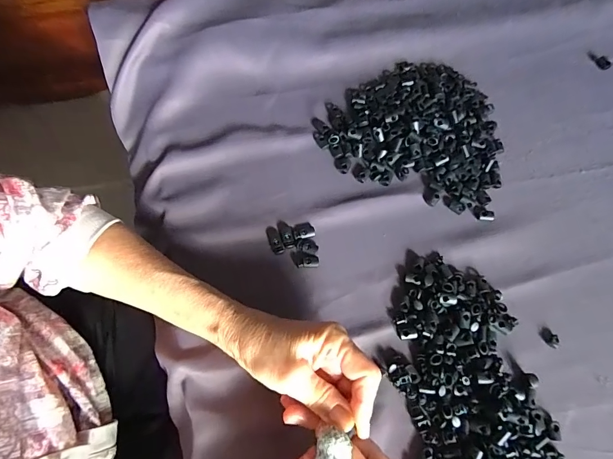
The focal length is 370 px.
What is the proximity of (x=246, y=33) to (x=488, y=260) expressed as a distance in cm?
35.9

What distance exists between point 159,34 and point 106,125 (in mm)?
923

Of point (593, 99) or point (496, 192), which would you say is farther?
point (593, 99)

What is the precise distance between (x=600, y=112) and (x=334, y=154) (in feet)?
1.010

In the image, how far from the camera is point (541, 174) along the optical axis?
15.21 inches

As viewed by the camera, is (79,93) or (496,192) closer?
(496,192)

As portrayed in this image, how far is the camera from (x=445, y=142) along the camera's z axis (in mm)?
390

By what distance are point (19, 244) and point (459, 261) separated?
0.374 metres

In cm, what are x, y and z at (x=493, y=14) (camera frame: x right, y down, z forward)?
(23.1, -26.5, 46.1)

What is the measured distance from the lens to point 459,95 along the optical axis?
0.416 m

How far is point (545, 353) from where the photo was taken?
0.321 m

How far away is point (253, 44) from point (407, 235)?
27.9cm

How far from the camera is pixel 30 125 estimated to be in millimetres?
1143

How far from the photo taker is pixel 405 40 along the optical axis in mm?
448

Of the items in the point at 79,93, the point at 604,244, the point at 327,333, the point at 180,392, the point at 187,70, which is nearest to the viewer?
the point at 327,333

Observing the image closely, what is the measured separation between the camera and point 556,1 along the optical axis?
472 millimetres

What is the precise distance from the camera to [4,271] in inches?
11.48

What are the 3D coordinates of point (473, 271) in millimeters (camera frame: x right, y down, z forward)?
(156, 39, 347)

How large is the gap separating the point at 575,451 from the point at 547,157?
10.82 inches

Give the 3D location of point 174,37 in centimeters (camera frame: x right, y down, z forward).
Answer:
(-14.9, -21.7, 41.9)

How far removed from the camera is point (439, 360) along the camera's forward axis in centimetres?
30.6

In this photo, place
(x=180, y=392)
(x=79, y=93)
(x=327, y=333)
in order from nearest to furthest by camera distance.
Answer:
1. (x=327, y=333)
2. (x=180, y=392)
3. (x=79, y=93)

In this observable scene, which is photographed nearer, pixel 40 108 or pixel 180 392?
pixel 180 392
